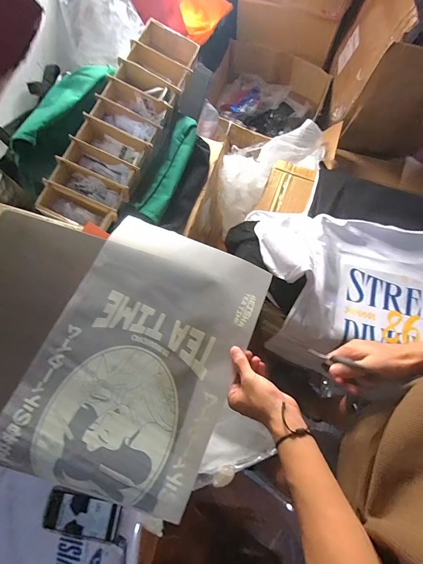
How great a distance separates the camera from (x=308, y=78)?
1.437m

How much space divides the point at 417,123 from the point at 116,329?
4.973 ft

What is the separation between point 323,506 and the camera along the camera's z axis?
33.8 centimetres

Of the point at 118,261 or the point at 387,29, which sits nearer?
the point at 118,261

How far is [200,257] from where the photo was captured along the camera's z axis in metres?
0.553

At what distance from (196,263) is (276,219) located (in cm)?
46.7

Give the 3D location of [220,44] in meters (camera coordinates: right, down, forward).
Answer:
(0.042, -1.114, 1.413)

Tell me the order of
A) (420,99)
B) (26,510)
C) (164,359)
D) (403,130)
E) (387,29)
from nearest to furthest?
(164,359) < (26,510) < (387,29) < (420,99) < (403,130)

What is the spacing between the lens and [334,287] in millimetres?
853

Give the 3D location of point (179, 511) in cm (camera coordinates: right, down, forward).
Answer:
(-4.6, 33.6, 44.0)

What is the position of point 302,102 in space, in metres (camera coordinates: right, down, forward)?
(0.458, -0.905, 1.520)

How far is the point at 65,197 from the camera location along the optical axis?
0.753 m

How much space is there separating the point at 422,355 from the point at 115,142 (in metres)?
0.832

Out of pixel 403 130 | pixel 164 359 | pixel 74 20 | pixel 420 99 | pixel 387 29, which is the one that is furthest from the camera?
pixel 403 130

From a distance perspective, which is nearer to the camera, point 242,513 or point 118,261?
point 118,261

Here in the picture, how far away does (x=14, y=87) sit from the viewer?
0.879 meters

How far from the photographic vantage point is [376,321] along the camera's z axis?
82.7cm

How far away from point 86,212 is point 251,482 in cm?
120.7

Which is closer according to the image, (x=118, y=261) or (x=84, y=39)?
(x=118, y=261)

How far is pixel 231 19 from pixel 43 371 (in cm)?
168.1

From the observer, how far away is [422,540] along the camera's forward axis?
251 millimetres

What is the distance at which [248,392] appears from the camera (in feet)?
1.454

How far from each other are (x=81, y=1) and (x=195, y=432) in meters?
1.124
